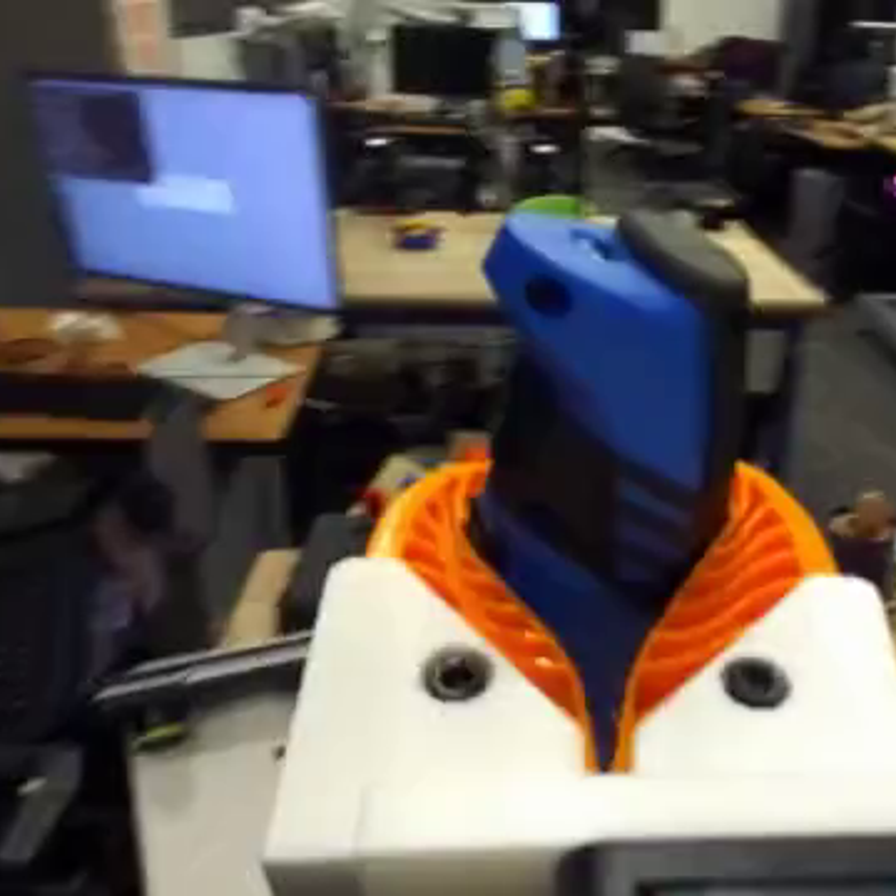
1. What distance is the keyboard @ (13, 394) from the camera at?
Its depth is about 1.6 meters.
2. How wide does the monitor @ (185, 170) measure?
Approximately 0.4 meters.
